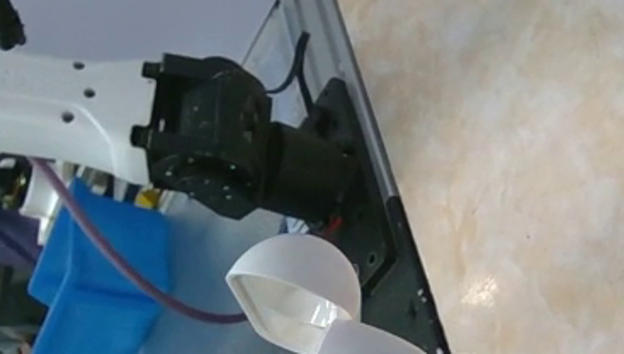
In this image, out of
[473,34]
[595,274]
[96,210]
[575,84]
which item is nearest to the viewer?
[595,274]

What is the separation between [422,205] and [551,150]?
11.2 cm

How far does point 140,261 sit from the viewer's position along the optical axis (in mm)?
857

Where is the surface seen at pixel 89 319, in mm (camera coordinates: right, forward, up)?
(-246, 839, -160)

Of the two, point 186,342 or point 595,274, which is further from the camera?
point 186,342

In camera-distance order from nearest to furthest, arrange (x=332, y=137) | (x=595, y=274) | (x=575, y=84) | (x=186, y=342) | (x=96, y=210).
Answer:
(x=595, y=274) < (x=575, y=84) < (x=332, y=137) < (x=186, y=342) < (x=96, y=210)

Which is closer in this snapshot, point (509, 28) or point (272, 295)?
point (272, 295)

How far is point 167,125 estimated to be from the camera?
474 mm

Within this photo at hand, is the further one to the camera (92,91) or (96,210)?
(96,210)

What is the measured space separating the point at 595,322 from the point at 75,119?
1.059 ft

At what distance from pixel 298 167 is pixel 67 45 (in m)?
0.390

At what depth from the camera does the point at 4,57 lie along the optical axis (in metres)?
0.471

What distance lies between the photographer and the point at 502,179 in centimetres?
40.1

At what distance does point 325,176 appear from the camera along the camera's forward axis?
20.59 inches

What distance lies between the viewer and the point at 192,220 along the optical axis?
0.854 metres

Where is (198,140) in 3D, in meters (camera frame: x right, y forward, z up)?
(-0.068, 0.465, 0.021)

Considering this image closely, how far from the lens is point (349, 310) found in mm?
150

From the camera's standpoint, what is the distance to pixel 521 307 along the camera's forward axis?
359 millimetres

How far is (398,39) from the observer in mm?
552

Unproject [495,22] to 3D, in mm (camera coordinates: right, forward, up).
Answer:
(112, 450, 92)

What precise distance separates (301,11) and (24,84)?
32.6 cm

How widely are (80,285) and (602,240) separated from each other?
61.3 centimetres

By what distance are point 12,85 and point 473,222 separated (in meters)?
0.282
